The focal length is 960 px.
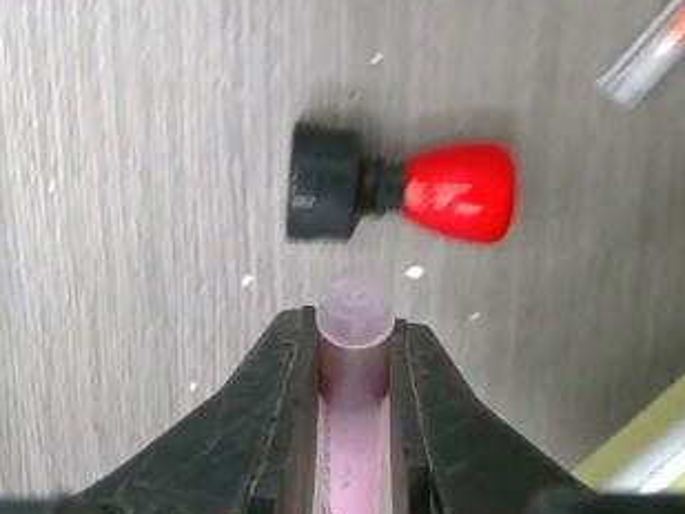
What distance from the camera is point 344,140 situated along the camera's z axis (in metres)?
0.33

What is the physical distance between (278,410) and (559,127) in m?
0.26

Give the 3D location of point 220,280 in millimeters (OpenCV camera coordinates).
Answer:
(-45, 8, 361)

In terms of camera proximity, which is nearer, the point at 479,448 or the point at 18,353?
the point at 479,448

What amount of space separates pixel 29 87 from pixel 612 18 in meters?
0.20

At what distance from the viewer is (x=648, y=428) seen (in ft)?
0.88

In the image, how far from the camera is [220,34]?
0.33m

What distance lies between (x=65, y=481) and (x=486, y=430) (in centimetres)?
33.0

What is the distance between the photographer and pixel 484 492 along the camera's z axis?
80 mm

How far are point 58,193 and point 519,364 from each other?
0.18 meters

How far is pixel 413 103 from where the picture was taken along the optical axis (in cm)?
33.6

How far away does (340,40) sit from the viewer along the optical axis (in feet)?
1.08

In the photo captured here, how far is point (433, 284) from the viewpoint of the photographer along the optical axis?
36.0 centimetres

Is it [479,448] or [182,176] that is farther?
[182,176]

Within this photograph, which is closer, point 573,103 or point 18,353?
point 573,103

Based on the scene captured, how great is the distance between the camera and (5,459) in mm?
389

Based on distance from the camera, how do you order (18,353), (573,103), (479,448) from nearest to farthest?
(479,448)
(573,103)
(18,353)

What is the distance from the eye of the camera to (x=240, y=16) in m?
0.33

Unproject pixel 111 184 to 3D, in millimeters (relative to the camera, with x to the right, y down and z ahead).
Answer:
(-83, -26, 348)

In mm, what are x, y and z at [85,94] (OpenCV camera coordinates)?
(-90, -57, 336)

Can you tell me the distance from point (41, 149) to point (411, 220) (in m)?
0.14

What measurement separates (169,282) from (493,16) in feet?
0.50

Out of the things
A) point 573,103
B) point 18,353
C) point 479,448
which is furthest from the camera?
point 18,353
